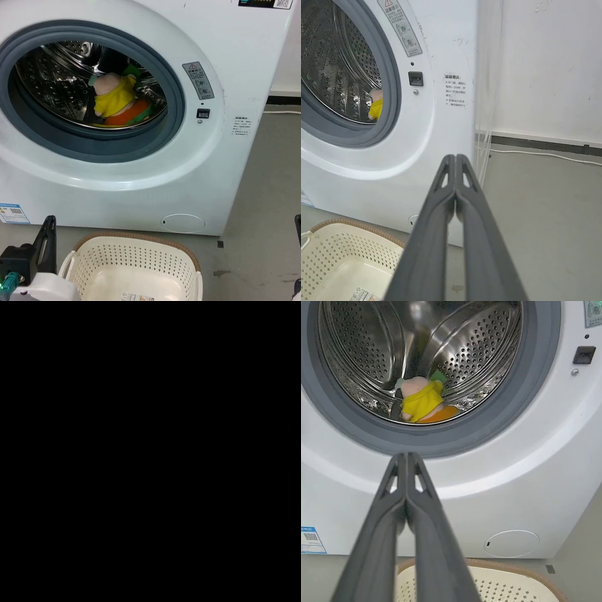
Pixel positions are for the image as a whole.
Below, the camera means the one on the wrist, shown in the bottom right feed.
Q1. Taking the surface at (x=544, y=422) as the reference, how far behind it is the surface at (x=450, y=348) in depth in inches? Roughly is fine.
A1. The surface at (x=450, y=348) is 11 in farther back.

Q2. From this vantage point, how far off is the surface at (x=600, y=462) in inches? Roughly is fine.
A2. Roughly 17 in.

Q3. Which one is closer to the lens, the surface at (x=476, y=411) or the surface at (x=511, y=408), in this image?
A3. Pretty sure it's the surface at (x=511, y=408).

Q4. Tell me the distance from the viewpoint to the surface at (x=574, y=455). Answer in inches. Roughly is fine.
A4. 16 in from the camera.

